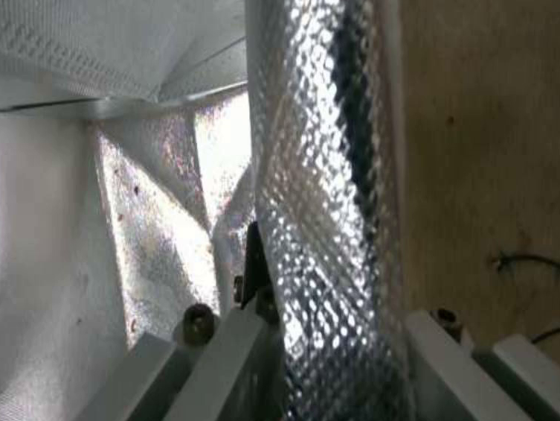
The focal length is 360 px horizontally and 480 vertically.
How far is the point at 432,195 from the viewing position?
0.740 m

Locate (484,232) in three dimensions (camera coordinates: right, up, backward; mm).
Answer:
(403, -33, -725)

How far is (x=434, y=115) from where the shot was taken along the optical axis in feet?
2.570

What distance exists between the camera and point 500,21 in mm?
845

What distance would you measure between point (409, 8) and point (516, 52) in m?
0.250

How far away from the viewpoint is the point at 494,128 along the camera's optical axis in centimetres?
77.8

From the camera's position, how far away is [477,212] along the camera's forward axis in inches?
28.91

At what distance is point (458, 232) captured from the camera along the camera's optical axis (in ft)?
2.372

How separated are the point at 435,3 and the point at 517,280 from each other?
500 mm

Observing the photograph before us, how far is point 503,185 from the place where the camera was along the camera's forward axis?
2.460 feet

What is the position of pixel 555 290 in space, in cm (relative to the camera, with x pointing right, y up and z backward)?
(52.2, -11.4, -70.2)

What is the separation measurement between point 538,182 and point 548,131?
99 mm

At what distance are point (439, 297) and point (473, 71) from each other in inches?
15.63

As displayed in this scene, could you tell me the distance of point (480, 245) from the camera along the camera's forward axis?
0.719 meters

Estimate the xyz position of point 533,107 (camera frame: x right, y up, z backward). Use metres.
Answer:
(0.551, 0.168, -0.795)

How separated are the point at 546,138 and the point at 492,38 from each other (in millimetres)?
206

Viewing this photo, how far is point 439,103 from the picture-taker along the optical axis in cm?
78.9

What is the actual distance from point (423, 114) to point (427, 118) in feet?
0.036
